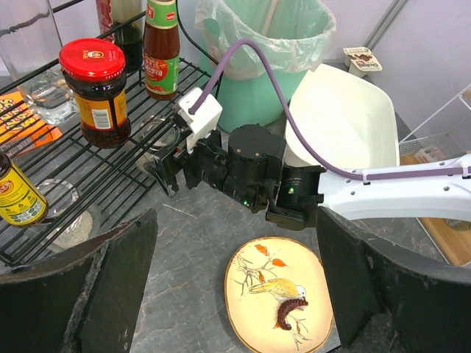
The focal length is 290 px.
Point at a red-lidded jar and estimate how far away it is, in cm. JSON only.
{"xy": [93, 62], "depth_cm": 30.9}
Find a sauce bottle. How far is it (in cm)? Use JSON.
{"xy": [160, 29], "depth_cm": 38.4}
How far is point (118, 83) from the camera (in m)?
0.33
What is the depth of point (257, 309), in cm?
47.8
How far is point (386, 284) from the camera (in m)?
0.08
